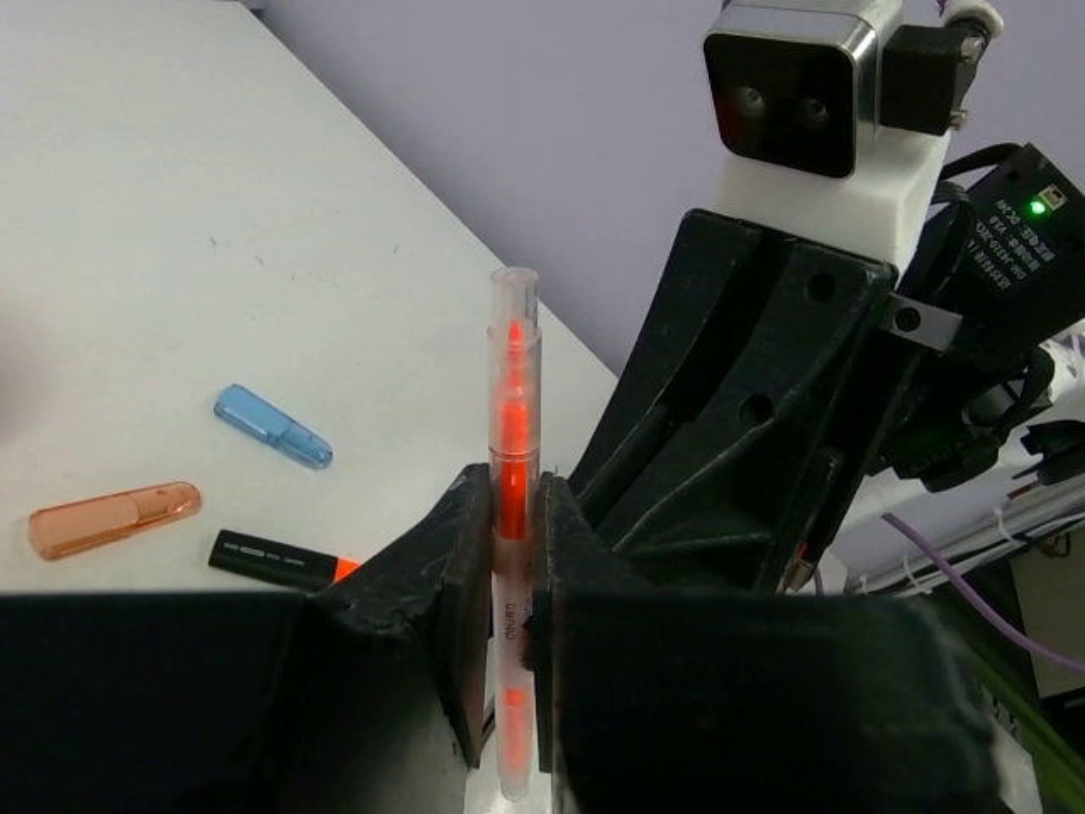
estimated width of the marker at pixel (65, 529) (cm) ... 2.5
